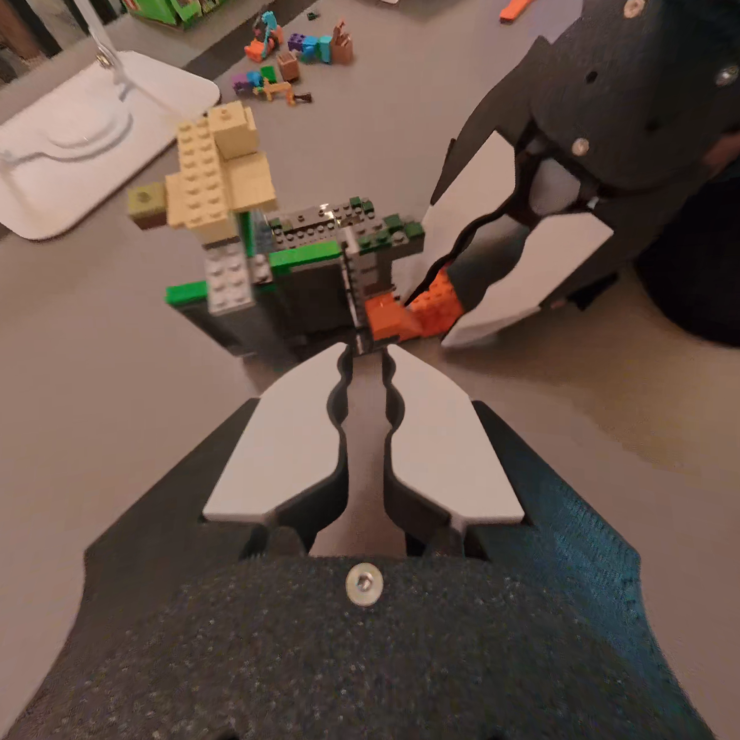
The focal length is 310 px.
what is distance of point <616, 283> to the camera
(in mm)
I'd estimate 212 millimetres.
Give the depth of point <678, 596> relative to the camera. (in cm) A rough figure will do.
The depth is 15 centimetres.
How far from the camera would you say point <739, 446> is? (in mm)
Somewhere near 173 millimetres.
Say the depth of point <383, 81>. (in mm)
Point <383, 81> sits about 304 millimetres away.
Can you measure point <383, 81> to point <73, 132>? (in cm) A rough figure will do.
Estimated: 29 centimetres.
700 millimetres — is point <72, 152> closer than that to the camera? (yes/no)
yes
